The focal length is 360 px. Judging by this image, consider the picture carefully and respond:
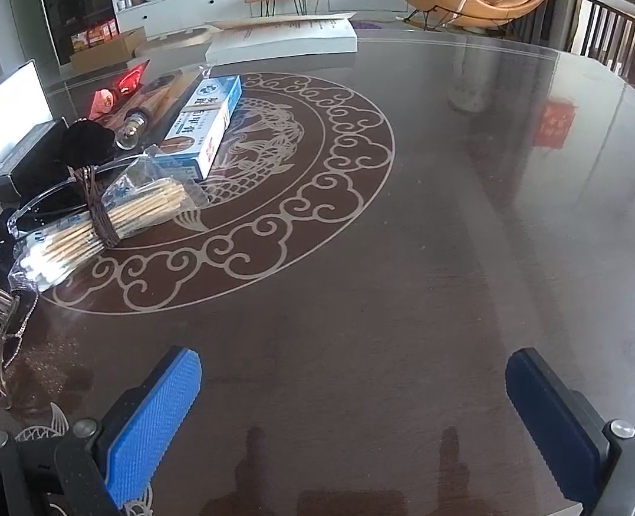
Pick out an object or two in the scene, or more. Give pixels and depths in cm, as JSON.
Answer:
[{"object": "wooden chair", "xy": [617, 24], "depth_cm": 117.5}, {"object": "swabs", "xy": [137, 212], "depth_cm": 21.0}]

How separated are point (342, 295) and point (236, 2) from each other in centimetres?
293.5

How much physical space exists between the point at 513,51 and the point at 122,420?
0.637 meters

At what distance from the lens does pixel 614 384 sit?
0.436ft

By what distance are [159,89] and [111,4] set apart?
3182 millimetres

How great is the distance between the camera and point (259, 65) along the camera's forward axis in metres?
0.417

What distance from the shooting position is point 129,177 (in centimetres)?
21.9

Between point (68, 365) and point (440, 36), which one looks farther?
point (440, 36)

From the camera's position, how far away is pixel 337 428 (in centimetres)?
14.2

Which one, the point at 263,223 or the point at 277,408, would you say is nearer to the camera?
the point at 277,408

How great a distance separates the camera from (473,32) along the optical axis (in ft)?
6.426

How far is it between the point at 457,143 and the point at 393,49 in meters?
0.253

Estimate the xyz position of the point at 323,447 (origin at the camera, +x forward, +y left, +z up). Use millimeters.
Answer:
(137, -1, -79)

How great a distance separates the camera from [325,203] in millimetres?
233

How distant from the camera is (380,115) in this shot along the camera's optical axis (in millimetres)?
306

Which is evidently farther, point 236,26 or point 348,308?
point 236,26

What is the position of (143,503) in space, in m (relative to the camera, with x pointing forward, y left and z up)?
(0.120, 0.080, -0.108)

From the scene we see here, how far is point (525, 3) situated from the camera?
4.588 feet
